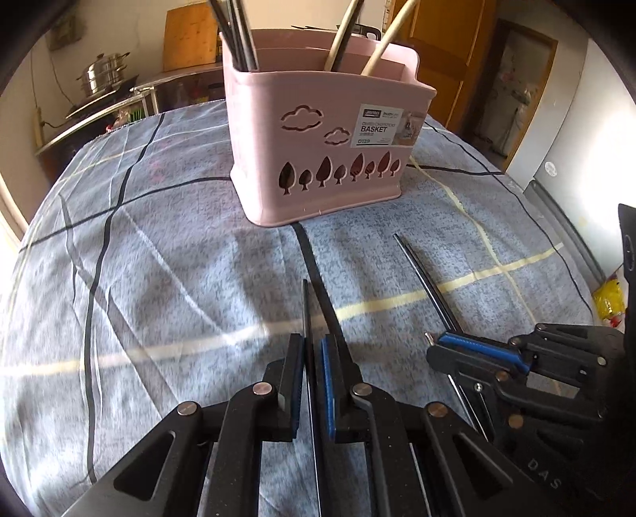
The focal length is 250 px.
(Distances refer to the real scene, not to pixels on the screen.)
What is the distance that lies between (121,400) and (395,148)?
0.833 feet

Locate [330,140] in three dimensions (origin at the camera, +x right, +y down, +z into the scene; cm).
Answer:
(1.0, -8.9, 13.9)

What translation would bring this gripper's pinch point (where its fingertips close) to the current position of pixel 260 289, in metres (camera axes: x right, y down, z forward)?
(-0.032, -0.029, 0.009)

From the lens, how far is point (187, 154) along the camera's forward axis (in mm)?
221

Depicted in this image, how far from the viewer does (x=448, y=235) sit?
186mm

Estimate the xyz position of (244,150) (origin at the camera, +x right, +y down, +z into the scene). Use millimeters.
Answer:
(-46, -84, 139)

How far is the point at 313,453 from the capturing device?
0.309ft

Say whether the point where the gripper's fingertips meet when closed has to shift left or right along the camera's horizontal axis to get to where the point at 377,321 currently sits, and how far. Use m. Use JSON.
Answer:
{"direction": "right", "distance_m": 0.036}

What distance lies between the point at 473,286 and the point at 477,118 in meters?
3.391

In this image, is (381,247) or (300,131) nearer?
(300,131)

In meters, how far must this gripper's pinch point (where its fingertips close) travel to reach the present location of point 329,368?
0.040

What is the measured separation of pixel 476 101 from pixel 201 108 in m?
3.192

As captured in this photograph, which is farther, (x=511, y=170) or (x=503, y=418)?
(x=511, y=170)

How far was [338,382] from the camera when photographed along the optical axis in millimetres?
83

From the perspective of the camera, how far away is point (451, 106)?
1.168 meters

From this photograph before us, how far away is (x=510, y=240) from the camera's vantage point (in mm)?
197

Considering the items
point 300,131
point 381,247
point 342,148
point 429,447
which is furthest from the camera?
point 381,247

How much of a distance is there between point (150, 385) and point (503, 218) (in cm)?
35.4

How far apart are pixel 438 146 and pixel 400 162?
0.202 meters

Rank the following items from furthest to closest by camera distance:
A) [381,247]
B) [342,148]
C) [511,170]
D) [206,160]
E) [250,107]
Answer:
[511,170]
[206,160]
[381,247]
[342,148]
[250,107]

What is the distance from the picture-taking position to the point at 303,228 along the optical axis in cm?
17.0

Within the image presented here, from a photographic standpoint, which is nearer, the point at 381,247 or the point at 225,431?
the point at 225,431

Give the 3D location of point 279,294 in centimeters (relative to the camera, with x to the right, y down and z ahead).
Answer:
(-2.1, 0.9, 14.1)

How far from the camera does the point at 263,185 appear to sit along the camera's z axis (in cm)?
15.1

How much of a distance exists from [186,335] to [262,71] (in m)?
0.164

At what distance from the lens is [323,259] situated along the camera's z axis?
158 mm

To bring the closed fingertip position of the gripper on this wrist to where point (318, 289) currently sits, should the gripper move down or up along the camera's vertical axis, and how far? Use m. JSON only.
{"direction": "up", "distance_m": 0.028}
